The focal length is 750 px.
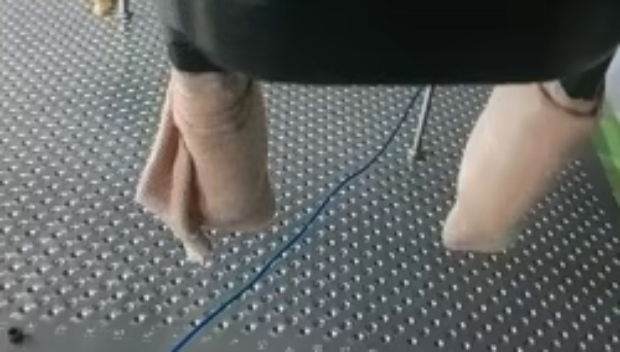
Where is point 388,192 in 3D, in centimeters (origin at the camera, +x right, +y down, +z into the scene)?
(7.3, 1.5, 70.2)

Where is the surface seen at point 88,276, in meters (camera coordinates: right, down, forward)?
(-0.167, 0.076, 0.576)

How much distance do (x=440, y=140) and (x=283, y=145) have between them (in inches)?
6.56

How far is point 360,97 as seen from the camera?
0.839 m

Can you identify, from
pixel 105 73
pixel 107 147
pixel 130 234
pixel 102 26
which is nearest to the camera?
pixel 130 234

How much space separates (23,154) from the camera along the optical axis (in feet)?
2.257

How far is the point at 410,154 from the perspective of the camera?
757mm

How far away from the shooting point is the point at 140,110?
767 mm

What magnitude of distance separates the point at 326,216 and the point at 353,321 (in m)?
0.122

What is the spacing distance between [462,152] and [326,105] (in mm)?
156

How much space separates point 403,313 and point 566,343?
12.6 centimetres

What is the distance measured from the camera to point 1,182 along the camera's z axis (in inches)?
25.69

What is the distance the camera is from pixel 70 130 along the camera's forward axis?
727 mm

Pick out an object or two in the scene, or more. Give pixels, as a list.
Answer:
- thin blue cable (288, 246)

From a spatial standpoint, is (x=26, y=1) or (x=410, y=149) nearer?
(x=410, y=149)

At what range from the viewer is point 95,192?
2.151 feet

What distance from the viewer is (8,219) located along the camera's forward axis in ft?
2.024

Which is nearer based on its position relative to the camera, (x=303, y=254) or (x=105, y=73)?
(x=303, y=254)
